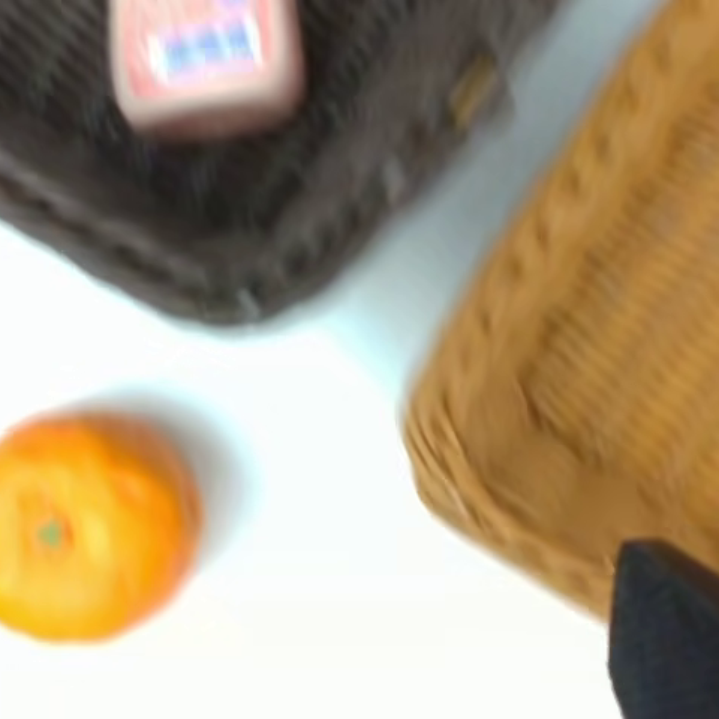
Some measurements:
Prompt: Gripper-to-pink bottle alignment offset, please. Measure in centimetres. Tell me briefly.
Response: Shift it 1.6cm to the left and 5.7cm up.

Prompt: The tangerine, left of the hand or right of it? Tell me briefly.
Response: Going by the photo, left.

Prompt: Along the gripper's forward direction, how far do the fingertips have left to the tangerine? Measure in centimetres. Tell me briefly.
Response: Roughly 11.4cm ahead of the tips.

Prompt: how far is the pink bottle in front of gripper along the direction its pointing
Measure in centimetres. Tell me briefly.
Response: The pink bottle: 15.3cm.

